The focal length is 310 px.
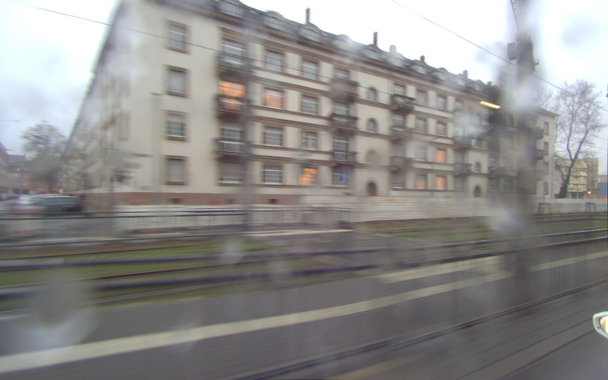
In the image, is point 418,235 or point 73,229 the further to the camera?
point 418,235

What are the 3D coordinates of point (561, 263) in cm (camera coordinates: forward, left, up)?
(457, -374, -100)

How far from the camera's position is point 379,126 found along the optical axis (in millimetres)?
33191

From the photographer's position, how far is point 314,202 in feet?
60.0

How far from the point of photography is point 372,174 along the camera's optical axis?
32649mm

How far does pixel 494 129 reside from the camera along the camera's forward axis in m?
6.42

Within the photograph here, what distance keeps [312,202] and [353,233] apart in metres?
3.24

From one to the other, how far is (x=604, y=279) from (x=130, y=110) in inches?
969

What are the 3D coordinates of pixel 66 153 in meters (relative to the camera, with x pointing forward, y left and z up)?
(47.81, 36.75, 5.72)

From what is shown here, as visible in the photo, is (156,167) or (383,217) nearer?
(383,217)

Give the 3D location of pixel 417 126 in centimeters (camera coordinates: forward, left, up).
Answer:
(3639, -1302, 740)

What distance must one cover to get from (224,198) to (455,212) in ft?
56.7

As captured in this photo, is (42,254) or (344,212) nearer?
(42,254)

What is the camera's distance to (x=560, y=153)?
187 feet

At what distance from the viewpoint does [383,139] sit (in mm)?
33436

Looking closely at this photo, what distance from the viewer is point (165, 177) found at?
74.8 feet

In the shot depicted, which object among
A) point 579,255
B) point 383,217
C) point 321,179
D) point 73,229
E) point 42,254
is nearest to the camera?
point 579,255

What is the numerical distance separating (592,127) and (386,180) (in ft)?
152

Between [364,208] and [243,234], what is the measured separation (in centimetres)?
842

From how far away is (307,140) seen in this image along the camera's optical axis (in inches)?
544

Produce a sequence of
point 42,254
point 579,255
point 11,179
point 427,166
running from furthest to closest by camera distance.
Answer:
1. point 427,166
2. point 11,179
3. point 42,254
4. point 579,255

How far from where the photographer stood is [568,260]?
15.3 feet

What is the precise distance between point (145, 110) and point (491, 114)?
72.1 ft
